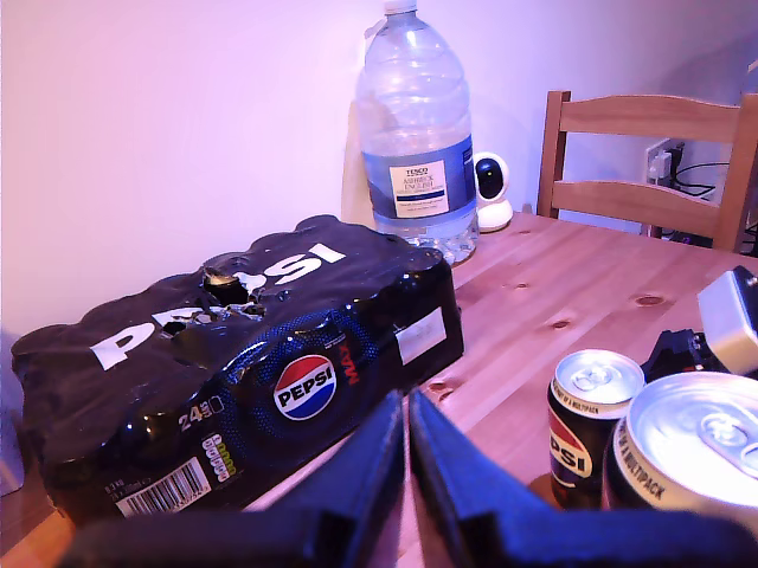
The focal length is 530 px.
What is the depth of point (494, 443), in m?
0.468
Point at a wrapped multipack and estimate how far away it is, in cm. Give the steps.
Location: (236, 367)
Edge pixels: (38, 460), (453, 290)
Size in the image = sqrt((453 - 38)**2 + (460 - 290)**2) = 448 px
Physical size ~ 37.2 cm
Depth = focal length * physical size / size in the image = 530 * 37.2 / 448 = 44.0 cm
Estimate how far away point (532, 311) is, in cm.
63.5
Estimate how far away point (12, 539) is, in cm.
46.3
